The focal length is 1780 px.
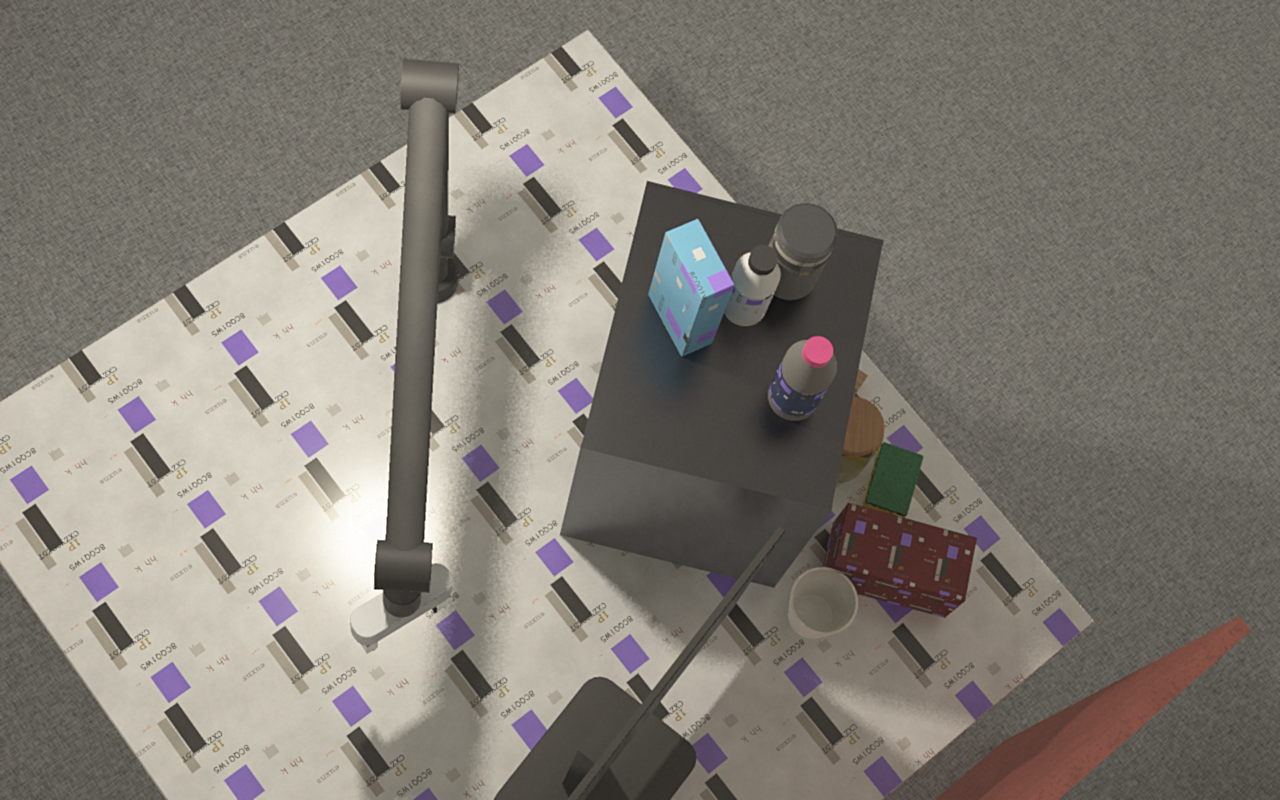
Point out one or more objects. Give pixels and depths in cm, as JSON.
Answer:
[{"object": "sponge", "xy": [893, 480], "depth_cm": 231.5}]

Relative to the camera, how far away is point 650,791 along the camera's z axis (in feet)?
7.099

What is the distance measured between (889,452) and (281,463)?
784 millimetres

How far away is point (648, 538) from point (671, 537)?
38 mm

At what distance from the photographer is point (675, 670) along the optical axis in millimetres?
1802

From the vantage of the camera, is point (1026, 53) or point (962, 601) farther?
point (1026, 53)

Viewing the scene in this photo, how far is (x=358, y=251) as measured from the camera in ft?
7.783

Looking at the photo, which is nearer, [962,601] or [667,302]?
[667,302]

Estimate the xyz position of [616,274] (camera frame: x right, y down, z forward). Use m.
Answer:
(-0.032, -0.169, 2.400)

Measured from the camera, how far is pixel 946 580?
220.3cm

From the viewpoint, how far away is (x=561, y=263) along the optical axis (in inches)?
94.38

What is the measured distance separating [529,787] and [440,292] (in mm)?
647

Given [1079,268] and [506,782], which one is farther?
[1079,268]

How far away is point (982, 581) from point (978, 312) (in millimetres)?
903

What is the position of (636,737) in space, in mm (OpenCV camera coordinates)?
(-4, 414, 2184)

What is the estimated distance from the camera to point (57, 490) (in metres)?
2.221

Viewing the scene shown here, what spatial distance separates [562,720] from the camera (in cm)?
218.1

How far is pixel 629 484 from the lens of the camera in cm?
201.5
